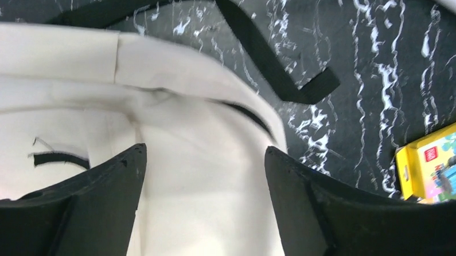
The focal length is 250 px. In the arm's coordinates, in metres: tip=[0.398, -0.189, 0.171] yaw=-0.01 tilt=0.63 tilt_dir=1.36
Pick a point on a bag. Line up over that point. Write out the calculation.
Bag: at (83, 93)
Going straight down, the gripper lands at: (191, 110)
Error right in the picture ≈ -0.105 m
Error up in the picture ≈ 0.020 m
Picture right, in the arm's axes = (cos(yaw), sin(yaw)) = (cos(-0.01), sin(-0.01)) = (1.000, -0.010)
Picture up, in the arm's axes = (-sin(yaw), cos(yaw)) = (0.010, 1.000)
Move = error right · picture right + error up · picture up = -0.105 · (1.000, -0.010) + 0.020 · (0.010, 1.000) = (-0.105, 0.021) m
New position = tip + move = (0.398, -0.189) + (-0.105, 0.021) = (0.293, -0.168) m
Distance to move = √((-0.105)² + 0.021²) = 0.107 m
Lined up to begin with (within 0.02 m)? 0.107 ≥ 0.02, so no
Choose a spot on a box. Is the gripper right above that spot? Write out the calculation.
Box: at (426, 157)
Going straight down, the gripper lands at: (191, 110)
Error right in the picture ≈ 0.319 m
Error up in the picture ≈ -0.079 m
Picture right, in the arm's axes = (cos(yaw), sin(yaw)) = (cos(-0.01), sin(-0.01)) = (1.000, -0.010)
Picture up, in the arm's axes = (-sin(yaw), cos(yaw)) = (0.010, 1.000)
Move = error right · picture right + error up · picture up = 0.319 · (1.000, -0.010) + (-0.079) · (0.010, 1.000) = (0.318, -0.082) m
New position = tip + move = (0.398, -0.189) + (0.318, -0.082) = (0.716, -0.271) m
Distance to move = √(0.318² + (-0.082)²) = 0.328 m
Lined up (within 0.02 m)? 0.328 ≥ 0.02, so no
